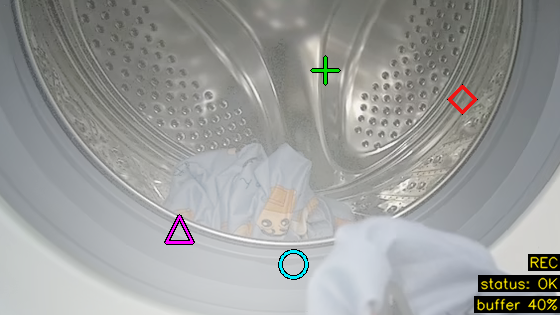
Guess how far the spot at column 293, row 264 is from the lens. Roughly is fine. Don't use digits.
Three hundred forty-five millimetres
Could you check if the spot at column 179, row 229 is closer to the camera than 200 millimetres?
No
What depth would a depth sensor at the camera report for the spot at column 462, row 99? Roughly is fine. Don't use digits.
Six hundred three millimetres
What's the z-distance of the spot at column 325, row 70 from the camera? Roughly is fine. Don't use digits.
Five hundred ninety-two millimetres
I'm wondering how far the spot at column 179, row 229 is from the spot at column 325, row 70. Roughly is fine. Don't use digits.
Three hundred three millimetres
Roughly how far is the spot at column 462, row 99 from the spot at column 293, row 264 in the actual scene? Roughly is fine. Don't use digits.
Three hundred seventy-four millimetres
